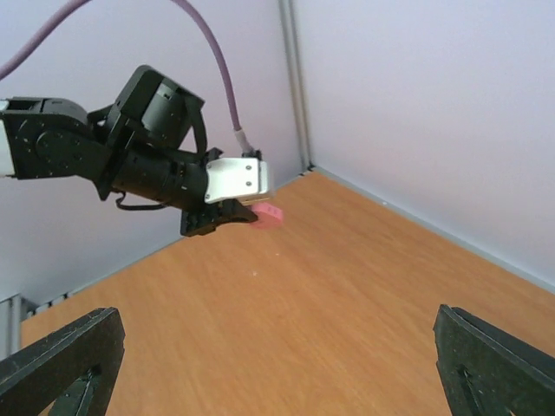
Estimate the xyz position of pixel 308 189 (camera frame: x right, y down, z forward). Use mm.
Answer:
(80, -39, 821)

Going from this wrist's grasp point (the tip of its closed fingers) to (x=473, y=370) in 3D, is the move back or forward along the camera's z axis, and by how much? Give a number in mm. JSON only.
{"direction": "back", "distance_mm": 19}

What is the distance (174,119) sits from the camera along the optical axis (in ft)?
1.110

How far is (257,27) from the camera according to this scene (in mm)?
717

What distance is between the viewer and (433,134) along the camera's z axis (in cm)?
57.2

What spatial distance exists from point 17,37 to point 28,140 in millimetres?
367

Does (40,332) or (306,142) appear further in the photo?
(306,142)

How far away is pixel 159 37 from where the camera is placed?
0.625 metres

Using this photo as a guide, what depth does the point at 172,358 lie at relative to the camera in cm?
51.1

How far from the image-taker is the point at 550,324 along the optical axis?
1.498 ft

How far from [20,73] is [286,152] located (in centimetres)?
57.2

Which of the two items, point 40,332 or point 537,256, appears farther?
point 40,332

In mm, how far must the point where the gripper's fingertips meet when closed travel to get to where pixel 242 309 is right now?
492

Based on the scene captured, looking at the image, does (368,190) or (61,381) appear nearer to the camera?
(61,381)

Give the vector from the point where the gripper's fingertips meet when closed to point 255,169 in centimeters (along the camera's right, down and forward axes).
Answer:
(-2.2, -7.3, 27.9)

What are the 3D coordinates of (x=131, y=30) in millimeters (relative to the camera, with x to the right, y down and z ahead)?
(-254, -309, 597)

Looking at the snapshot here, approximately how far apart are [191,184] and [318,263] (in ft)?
1.062

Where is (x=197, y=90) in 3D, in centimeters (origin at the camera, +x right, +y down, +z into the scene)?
(-16.1, -23.8, 70.4)

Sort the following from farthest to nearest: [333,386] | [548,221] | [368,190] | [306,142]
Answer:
[306,142]
[368,190]
[548,221]
[333,386]

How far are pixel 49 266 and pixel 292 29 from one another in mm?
716

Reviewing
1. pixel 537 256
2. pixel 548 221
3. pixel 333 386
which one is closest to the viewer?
pixel 333 386

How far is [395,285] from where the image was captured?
1.811 feet

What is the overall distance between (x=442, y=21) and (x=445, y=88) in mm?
95

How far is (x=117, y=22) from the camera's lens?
58.1cm

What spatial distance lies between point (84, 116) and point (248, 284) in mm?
391

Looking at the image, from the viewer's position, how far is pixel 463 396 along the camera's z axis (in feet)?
0.263

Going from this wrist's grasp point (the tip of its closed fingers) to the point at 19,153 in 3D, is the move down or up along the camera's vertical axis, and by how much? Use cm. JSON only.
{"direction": "up", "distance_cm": 7.7}
